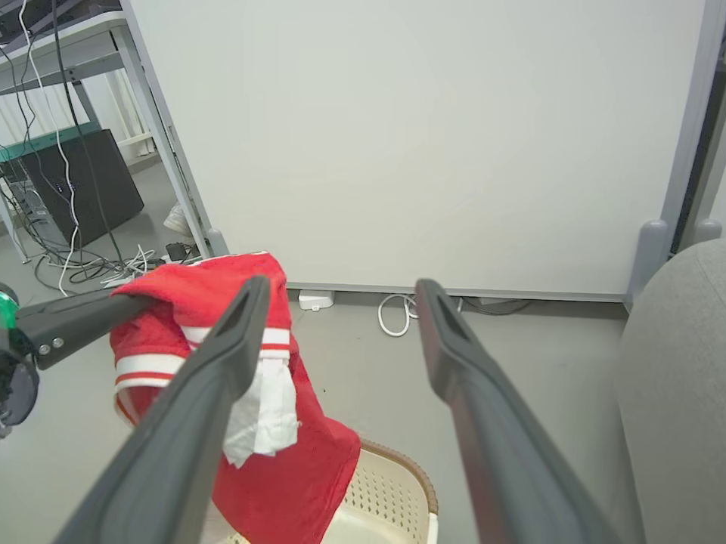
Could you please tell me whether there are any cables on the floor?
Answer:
Yes, there are.
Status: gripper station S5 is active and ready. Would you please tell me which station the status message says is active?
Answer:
Station S5
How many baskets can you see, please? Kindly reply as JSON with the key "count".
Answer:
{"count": 1}
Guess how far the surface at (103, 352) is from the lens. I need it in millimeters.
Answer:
960
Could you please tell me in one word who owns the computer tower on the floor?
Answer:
Unknown
